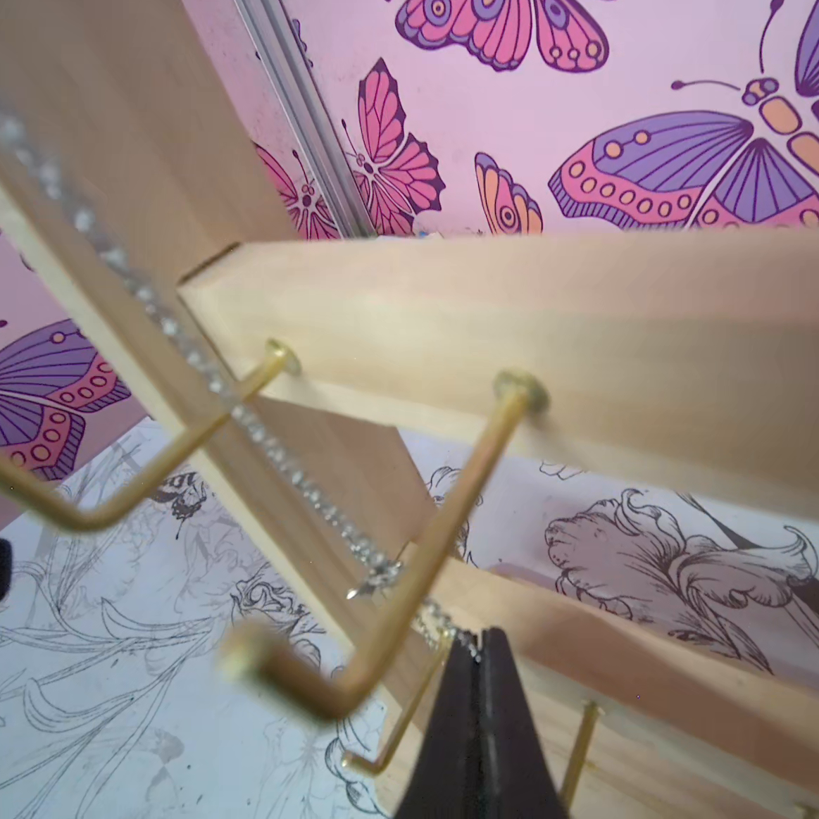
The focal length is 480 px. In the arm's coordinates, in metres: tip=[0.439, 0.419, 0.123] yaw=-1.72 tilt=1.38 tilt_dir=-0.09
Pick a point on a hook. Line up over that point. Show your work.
Hook: pixel (467, 486)
Going straight down, the gripper lands at: (567, 813)
Offset right in the image ≈ 0.016 m, ignoring height (the point only appears left of the landing spot because of the viewpoint)
Offset up in the image ≈ -0.015 m, ignoring height (the point only appears above the landing spot because of the viewpoint)
Image right, in the arm's axes = (cos(yaw), sin(yaw)) = (cos(-1.72), sin(-1.72)) = (-0.149, -0.989)
Image up, in the arm's axes = (-sin(yaw), cos(yaw)) = (0.989, -0.149)
Move = offset right × image right + offset up × image up = 0.016 × (-0.149, -0.989) + (-0.015) × (0.989, -0.149) = (-0.017, -0.014) m
Target = tip + move = (0.439, 0.419) + (-0.017, -0.014) = (0.422, 0.405) m
Length of the move = √((-0.017)² + (-0.014)²) = 0.022 m
Lined up already (within 0.02 m)? 0.022 ≥ 0.02, so no
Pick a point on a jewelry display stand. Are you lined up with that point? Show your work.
Jewelry display stand: pixel (691, 324)
Going straight down, the gripper lands at: (567, 813)
Offset right in the image ≈ 0.038 m
Offset up in the image ≈ -0.010 m, ignoring height (the point only appears above the landing spot because of the viewpoint)
Image right, in the arm's axes = (cos(yaw), sin(yaw)) = (cos(-1.72), sin(-1.72)) = (-0.149, -0.989)
Image up, in the arm's axes = (-sin(yaw), cos(yaw)) = (0.989, -0.149)
Move = offset right × image right + offset up × image up = 0.038 × (-0.149, -0.989) + (-0.010) × (0.989, -0.149) = (-0.016, -0.036) m
Target = tip + move = (0.439, 0.419) + (-0.016, -0.036) = (0.423, 0.383) m
Length of the move = √((-0.016)² + (-0.036)²) = 0.039 m
Lined up (within 0.02 m)? 0.039 ≥ 0.02, so no
